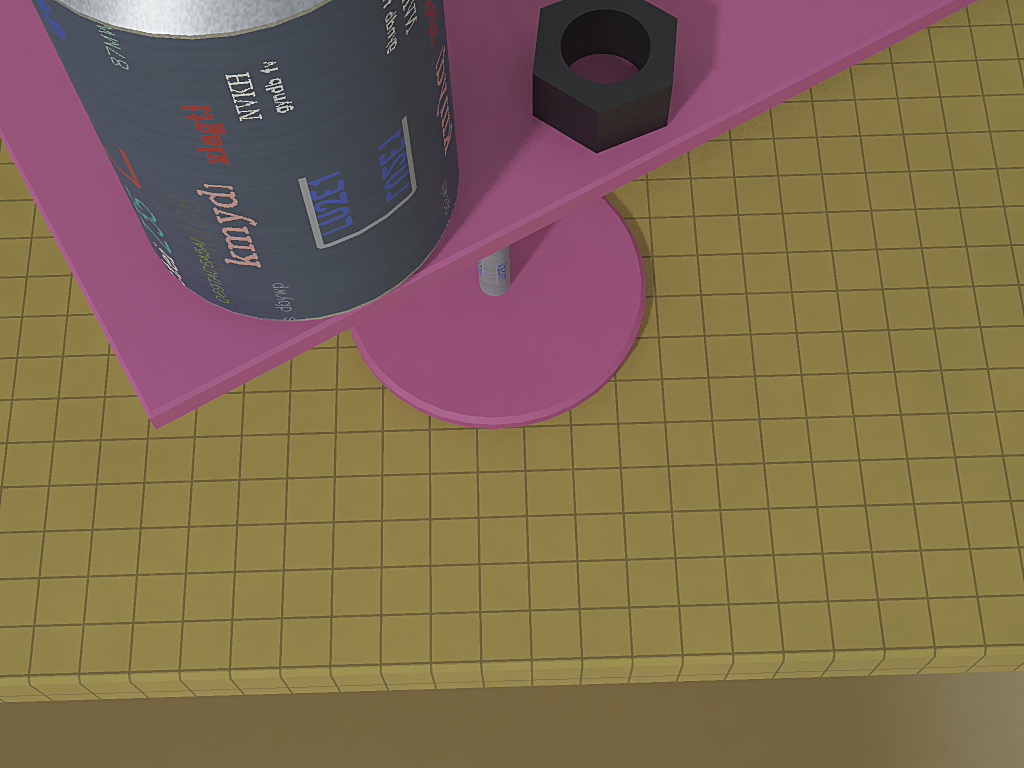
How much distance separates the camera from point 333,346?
1.811 ft

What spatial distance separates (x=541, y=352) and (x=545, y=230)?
0.051 metres

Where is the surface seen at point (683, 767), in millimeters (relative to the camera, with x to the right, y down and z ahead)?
(128, 286, 1096)

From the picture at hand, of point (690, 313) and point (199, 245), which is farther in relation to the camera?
point (690, 313)

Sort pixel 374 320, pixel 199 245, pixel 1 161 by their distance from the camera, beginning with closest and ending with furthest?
pixel 199 245
pixel 374 320
pixel 1 161

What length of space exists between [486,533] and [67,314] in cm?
18.3

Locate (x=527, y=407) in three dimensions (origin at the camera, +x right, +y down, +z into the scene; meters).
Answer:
(0.006, 0.009, 0.532)

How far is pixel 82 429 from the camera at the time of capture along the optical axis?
1.772ft

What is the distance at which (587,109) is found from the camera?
1.094 feet

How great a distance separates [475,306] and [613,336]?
5.3cm

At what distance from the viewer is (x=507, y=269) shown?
53.8cm

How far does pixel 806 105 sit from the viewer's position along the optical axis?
59.2cm

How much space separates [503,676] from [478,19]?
0.243 metres

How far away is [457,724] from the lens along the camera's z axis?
111.2 centimetres

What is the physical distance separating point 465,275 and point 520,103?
0.204 metres

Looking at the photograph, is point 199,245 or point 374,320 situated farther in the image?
point 374,320

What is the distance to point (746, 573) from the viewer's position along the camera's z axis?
0.514 meters

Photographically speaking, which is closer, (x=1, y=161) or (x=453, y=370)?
(x=453, y=370)

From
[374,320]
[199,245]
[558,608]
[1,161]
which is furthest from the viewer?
[1,161]

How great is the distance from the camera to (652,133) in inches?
13.75

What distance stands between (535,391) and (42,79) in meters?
0.228

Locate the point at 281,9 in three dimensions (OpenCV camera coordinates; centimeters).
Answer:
(-3.7, -5.9, 23.3)

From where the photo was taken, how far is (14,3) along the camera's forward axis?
0.368 meters
